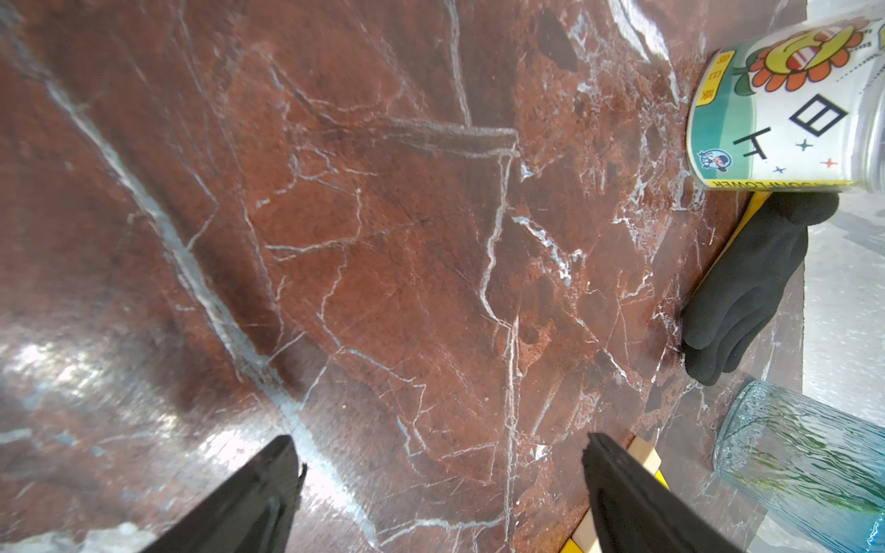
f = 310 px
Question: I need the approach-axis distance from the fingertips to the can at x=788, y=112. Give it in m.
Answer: 0.109

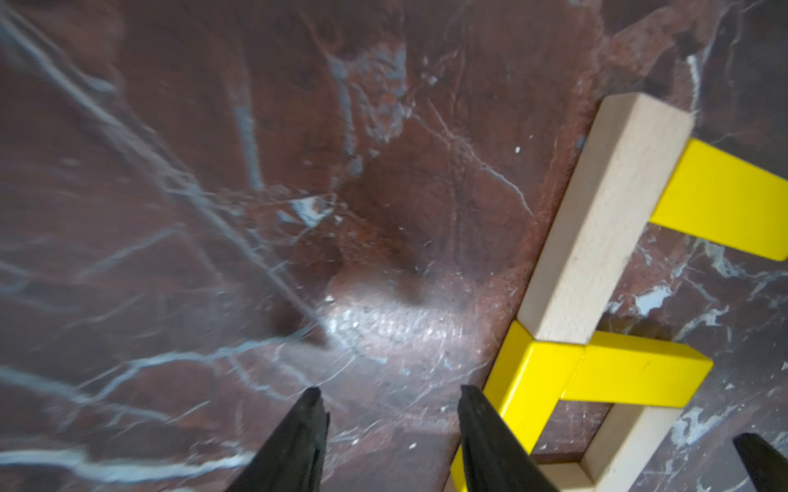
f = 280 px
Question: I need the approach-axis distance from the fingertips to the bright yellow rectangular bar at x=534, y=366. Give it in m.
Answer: 0.022

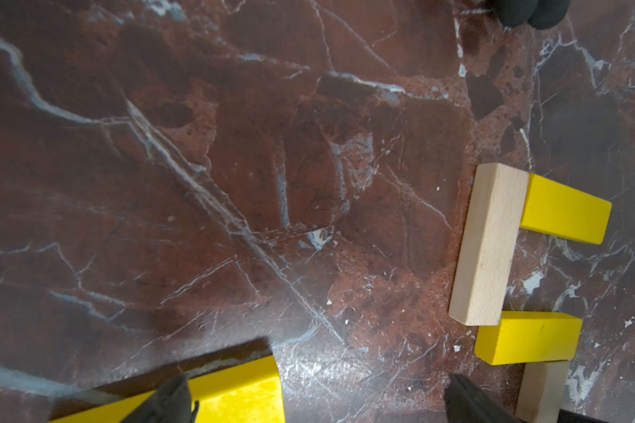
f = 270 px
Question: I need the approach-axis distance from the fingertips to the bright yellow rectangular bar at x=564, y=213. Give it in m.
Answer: 0.101

